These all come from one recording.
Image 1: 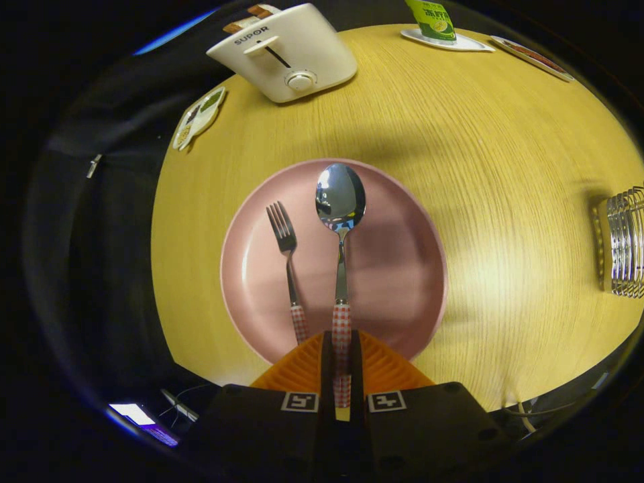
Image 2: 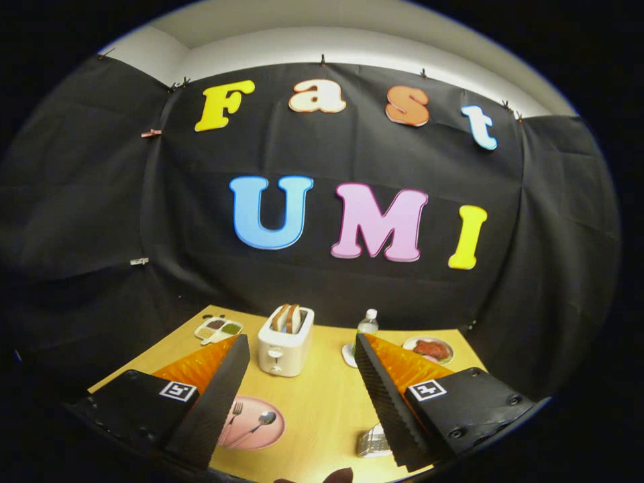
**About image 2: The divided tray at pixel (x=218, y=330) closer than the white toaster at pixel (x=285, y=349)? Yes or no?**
No

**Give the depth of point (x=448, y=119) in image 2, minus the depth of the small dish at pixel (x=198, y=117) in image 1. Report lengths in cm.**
32.1 centimetres

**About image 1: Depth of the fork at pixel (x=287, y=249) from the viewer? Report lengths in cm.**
20.3 centimetres

